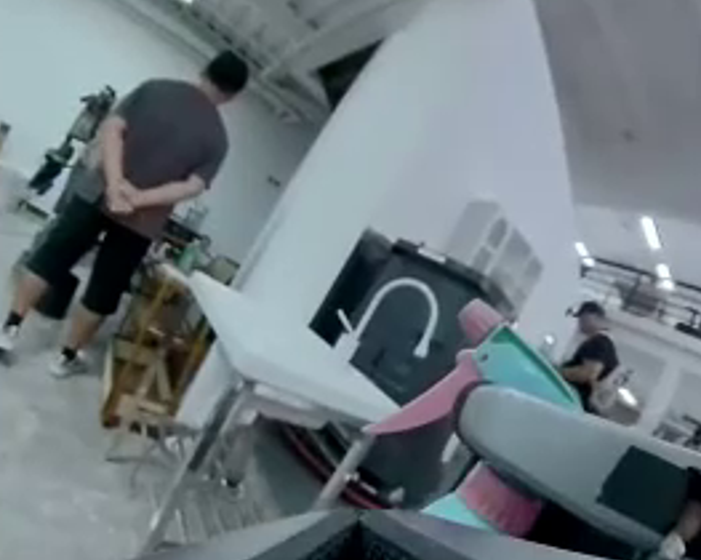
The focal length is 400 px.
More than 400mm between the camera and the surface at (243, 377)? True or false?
True.

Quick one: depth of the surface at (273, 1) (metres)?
3.028m.

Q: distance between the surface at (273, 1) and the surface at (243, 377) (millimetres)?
3420mm.

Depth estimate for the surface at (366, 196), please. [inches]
63.4in.

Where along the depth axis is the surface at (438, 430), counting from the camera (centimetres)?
151.8cm.

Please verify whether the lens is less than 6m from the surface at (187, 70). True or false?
True.

